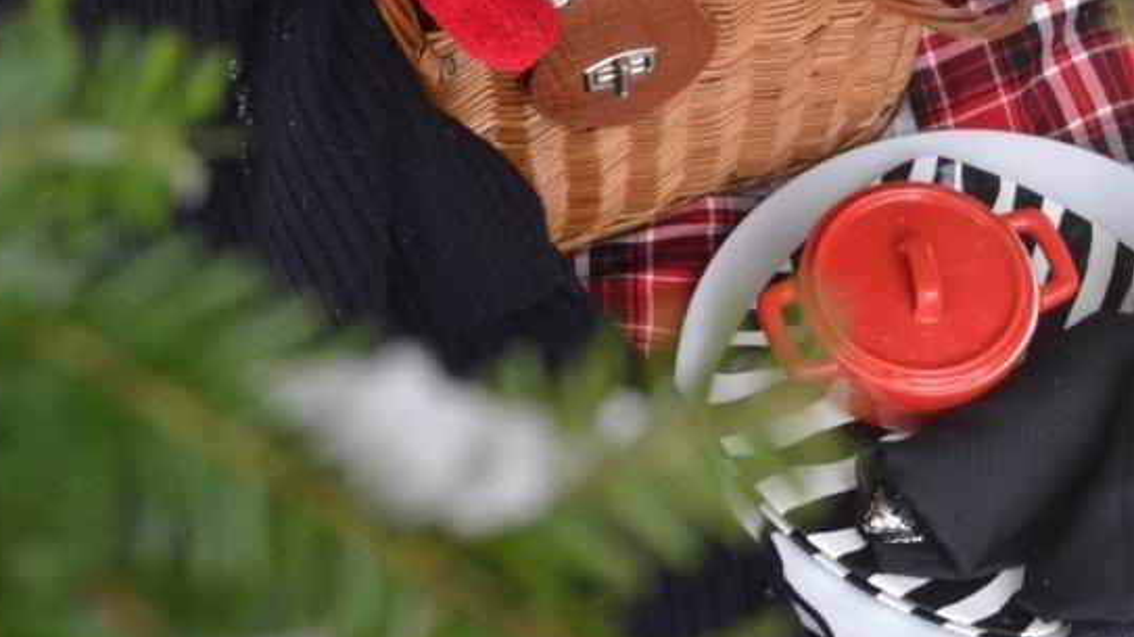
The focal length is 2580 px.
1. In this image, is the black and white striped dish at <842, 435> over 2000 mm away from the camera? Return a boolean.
false
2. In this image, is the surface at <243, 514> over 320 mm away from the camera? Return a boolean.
true
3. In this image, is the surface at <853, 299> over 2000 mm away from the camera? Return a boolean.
false
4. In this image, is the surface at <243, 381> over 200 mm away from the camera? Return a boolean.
true
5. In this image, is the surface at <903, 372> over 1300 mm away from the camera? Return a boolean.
false
